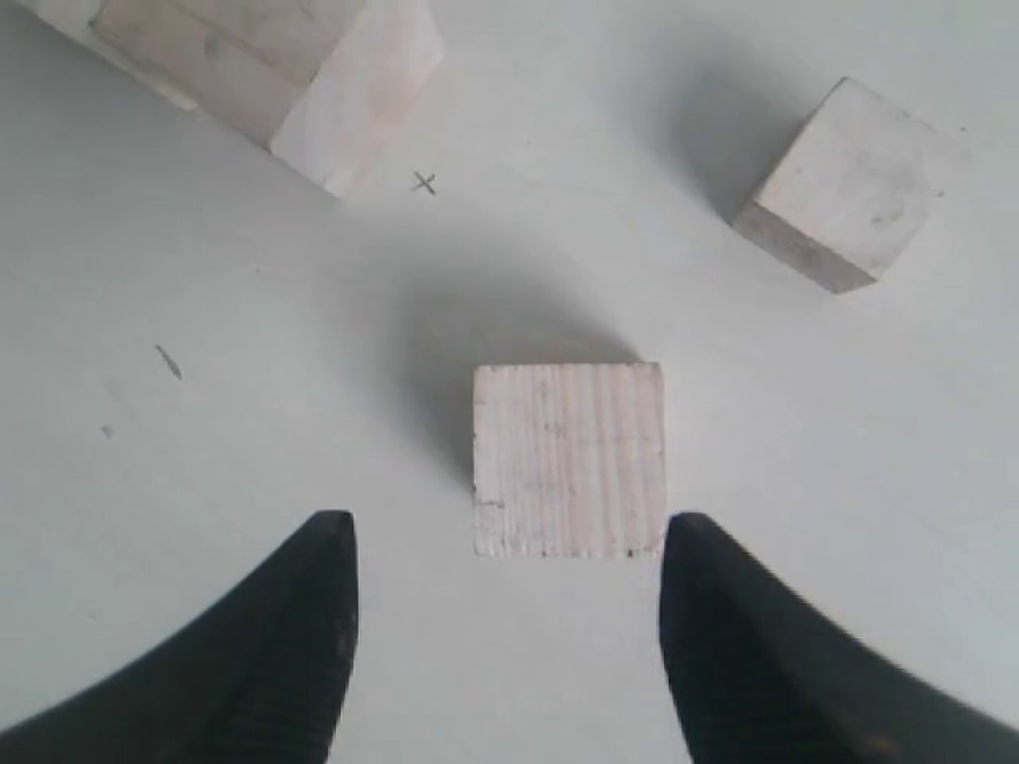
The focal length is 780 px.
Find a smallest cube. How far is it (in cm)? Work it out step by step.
Pixel: (844, 182)
Endpoints: (796, 269), (905, 110)
Size in the image = √((905 − 796)² + (269 − 110)²) = 193 px
True size ≈ 5.1 cm
Distance = focal length × true size / size in the image = 780 × 5.1 / 193 = 20.6 cm
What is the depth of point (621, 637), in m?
0.250
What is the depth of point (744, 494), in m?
0.245
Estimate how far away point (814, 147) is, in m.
0.205
